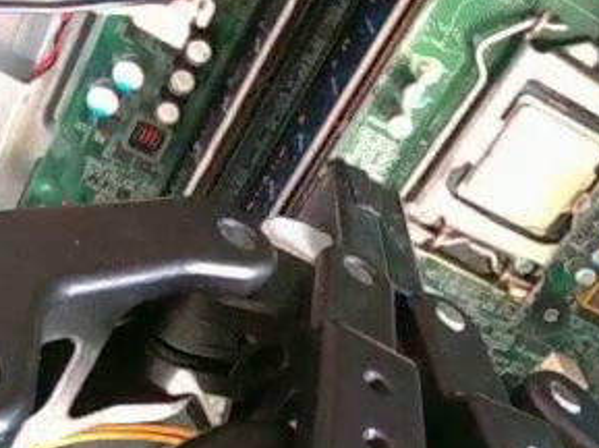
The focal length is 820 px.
> Longest visible extent of the processor socket located at (527, 160), in centimetres? Just the number.
6.6
